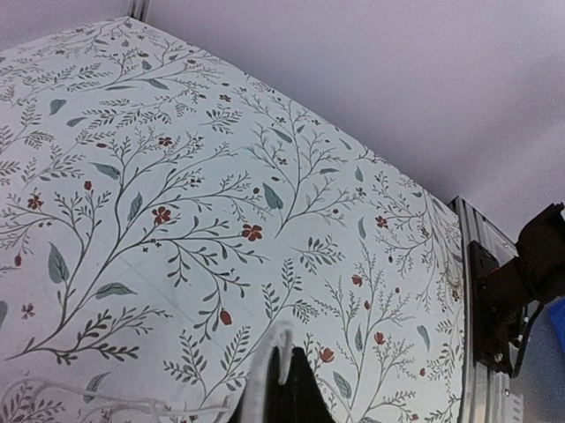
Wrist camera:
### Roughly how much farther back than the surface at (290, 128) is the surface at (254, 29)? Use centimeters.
6.4 centimeters

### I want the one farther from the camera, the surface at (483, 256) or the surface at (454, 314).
the surface at (483, 256)

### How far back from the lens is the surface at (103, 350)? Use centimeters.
14.5 centimeters

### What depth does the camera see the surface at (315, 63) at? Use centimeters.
44.8 centimeters

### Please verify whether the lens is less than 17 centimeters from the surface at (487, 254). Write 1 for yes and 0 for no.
0

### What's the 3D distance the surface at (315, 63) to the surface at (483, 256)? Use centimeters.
39.9 centimeters

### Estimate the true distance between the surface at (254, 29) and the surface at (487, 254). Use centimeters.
52.5 centimeters

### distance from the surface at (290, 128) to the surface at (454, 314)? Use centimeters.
30.4 centimeters

